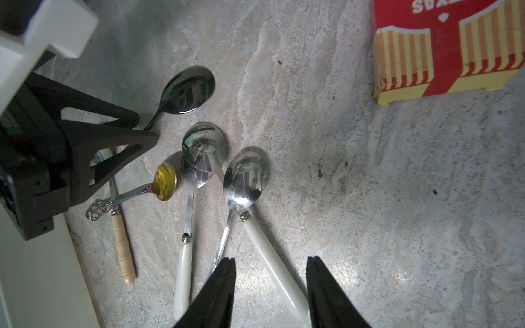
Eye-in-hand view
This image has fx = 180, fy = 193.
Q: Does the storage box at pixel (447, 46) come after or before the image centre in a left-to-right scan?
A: after
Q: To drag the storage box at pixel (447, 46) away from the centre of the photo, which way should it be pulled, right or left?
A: right
